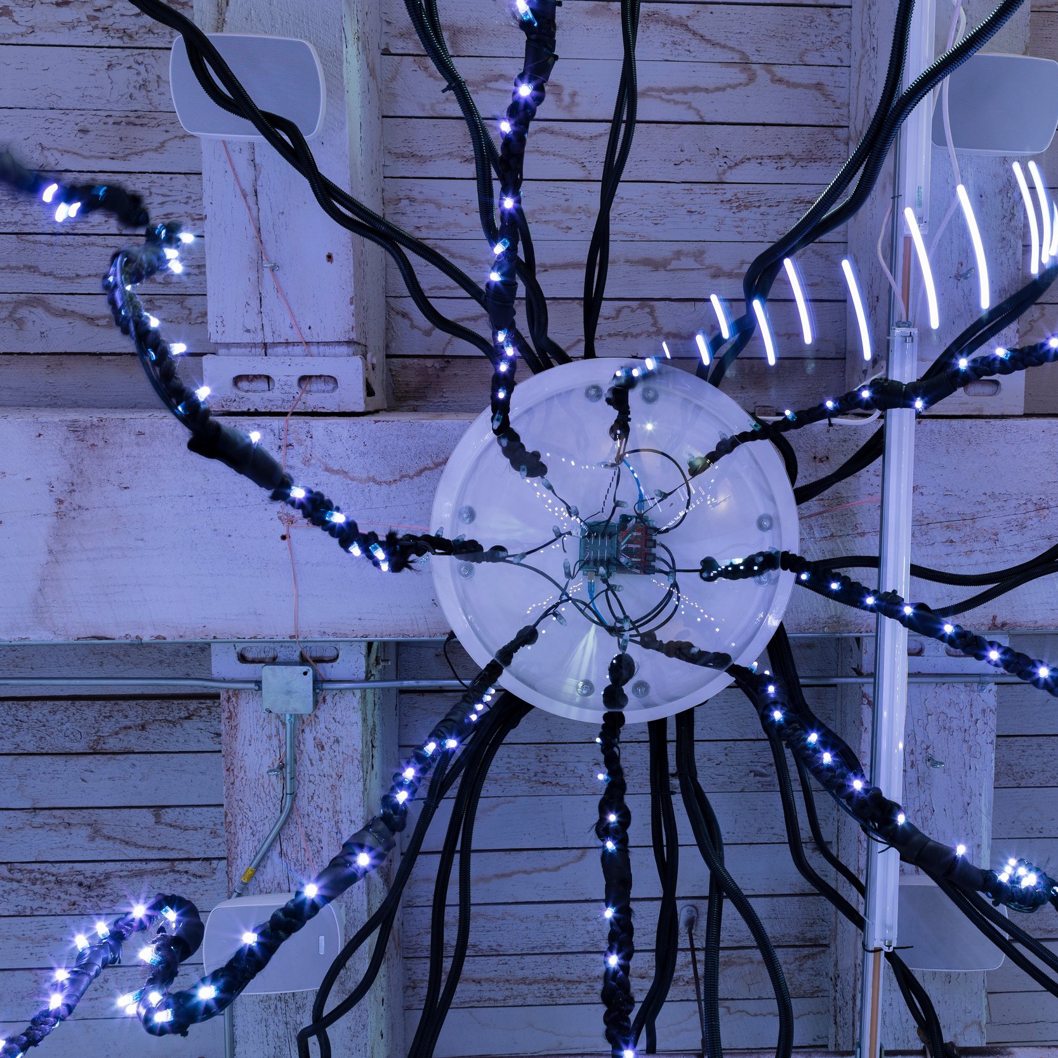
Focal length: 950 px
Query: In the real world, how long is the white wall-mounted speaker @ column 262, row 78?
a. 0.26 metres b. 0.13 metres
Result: a. 0.26 metres
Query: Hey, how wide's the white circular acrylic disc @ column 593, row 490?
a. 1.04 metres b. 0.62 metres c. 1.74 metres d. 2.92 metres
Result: b. 0.62 metres
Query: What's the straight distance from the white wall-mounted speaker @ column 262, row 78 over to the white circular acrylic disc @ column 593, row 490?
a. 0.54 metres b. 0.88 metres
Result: b. 0.88 metres
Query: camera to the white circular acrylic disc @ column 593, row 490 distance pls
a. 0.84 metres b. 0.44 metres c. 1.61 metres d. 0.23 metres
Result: c. 1.61 metres
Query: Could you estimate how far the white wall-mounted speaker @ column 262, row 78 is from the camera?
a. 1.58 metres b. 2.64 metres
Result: a. 1.58 metres
